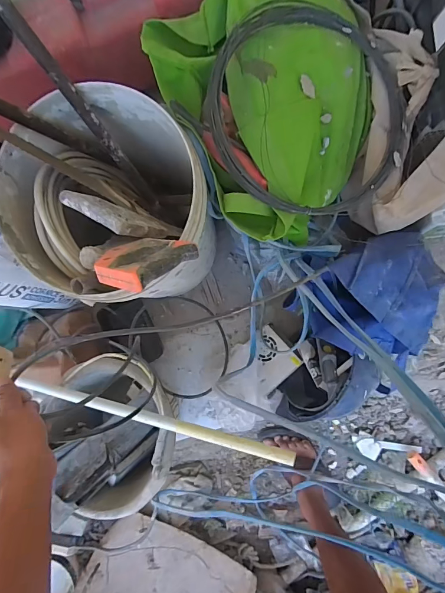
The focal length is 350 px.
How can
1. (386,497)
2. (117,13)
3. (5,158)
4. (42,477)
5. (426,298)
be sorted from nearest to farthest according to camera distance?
(42,477) → (5,158) → (426,298) → (117,13) → (386,497)

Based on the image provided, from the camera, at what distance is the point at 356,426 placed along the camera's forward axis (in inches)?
35.06

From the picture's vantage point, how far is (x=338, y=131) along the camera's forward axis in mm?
595

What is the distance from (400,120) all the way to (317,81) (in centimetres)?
14.5

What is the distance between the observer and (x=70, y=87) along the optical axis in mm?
525

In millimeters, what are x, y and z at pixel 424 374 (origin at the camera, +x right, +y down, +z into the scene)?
(482, 189, 830)

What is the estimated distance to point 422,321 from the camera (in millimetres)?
625

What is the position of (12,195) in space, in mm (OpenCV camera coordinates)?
(-332, -158, 575)

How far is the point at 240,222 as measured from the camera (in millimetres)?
574

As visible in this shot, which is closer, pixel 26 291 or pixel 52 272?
pixel 52 272

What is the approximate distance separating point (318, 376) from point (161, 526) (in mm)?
605

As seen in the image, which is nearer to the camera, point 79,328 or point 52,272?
point 52,272

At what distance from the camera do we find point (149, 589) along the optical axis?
0.903 metres

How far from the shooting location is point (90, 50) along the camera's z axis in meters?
0.710

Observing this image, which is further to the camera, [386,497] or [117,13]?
[386,497]

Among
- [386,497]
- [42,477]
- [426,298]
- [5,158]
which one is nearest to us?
[42,477]

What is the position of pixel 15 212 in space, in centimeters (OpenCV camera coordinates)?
(-32.9, -13.2, 57.5)

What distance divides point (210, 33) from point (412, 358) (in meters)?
0.781

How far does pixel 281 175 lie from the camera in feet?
1.761

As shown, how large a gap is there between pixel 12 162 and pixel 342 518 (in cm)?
108.7

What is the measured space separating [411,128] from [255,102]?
25.6cm

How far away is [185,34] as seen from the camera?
0.633 meters

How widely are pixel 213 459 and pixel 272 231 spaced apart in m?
0.674
